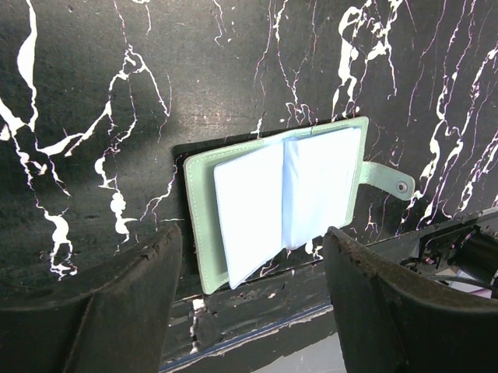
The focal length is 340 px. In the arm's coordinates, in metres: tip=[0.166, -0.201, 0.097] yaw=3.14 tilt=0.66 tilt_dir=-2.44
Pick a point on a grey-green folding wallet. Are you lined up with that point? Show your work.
Grey-green folding wallet: pixel (377, 175)
Spot straight below the gripper: (193, 174)
Error right in the picture ≈ 0.168 m
Error up in the picture ≈ -0.039 m
Picture right, in the arm's axes = (cos(yaw), sin(yaw)) = (cos(3.14), sin(3.14)) = (-1.000, 0.002)
Picture up, in the arm's axes = (-sin(yaw), cos(yaw)) = (-0.002, -1.000)
Move = error right × picture right + error up × picture up = 0.168 × (-1.000, 0.002) + (-0.039) × (-0.002, -1.000) = (-0.168, 0.039) m
Target = tip + move = (0.166, -0.201) + (-0.168, 0.039) = (-0.002, -0.162) m
Distance to move = √((-0.168)² + 0.039²) = 0.172 m
Lined up (within 0.02 m)? 0.172 ≥ 0.02, so no
